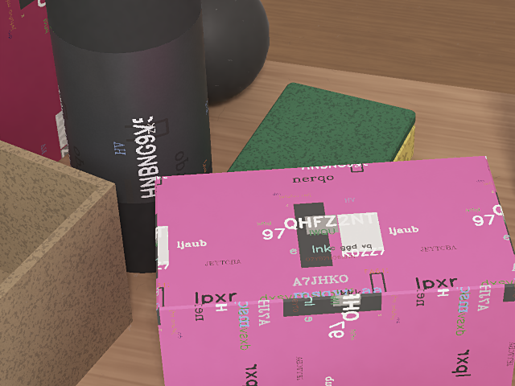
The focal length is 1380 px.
- Distance of the spot at <109, 221> from the lens? Use a full sentence.
- The spot at <109, 221> lies at roughly 52.6 cm from the camera.
- Give an estimate of the distance between the spot at <220, 22> and the spot at <177, 233>. Use a full sentence.
- A straight line from the spot at <220, 22> to the spot at <177, 233> would be 16.2 cm long.
- The spot at <215, 305> to the spot at <376, 301>, how far? Use a full sentence.
- Measured in 3D, the distance from the spot at <215, 305> to the spot at <376, 301> is 5.6 cm.
- Is the spot at <220, 22> out past 40 cm from the camera?
- yes
- Estimate how far from the lens the spot at <177, 233> is. Use a full sentence.
- From the viewpoint of this photo, the spot at <177, 233> is 50.2 cm away.
- How far is the spot at <373, 364> from where the picture was taken? Use a full sentence.
- In this image, the depth of the spot at <373, 364> is roughly 50.0 cm.
